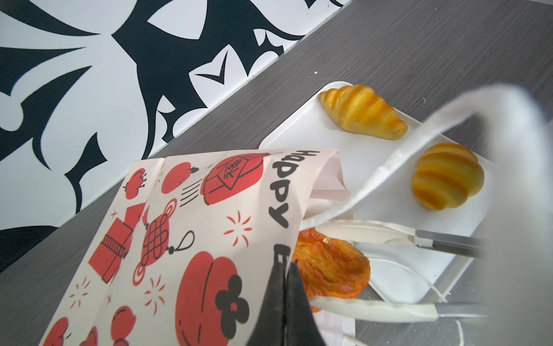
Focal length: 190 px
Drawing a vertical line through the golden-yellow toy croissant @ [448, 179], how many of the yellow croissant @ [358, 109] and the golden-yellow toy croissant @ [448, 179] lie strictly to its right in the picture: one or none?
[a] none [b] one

a

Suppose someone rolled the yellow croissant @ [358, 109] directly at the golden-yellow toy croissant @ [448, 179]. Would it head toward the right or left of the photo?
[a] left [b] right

b

